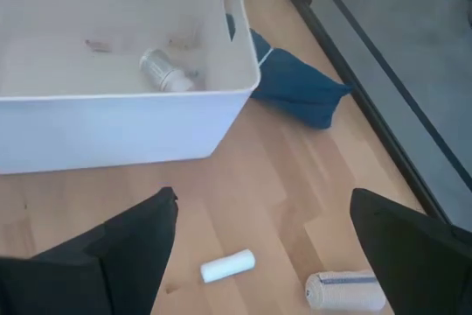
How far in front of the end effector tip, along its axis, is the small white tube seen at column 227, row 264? 225 mm.
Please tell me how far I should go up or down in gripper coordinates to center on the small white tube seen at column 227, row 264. 231 mm down.
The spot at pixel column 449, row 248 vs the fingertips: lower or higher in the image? Lower.
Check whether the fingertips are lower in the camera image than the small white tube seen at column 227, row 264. No.
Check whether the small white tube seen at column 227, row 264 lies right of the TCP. No.
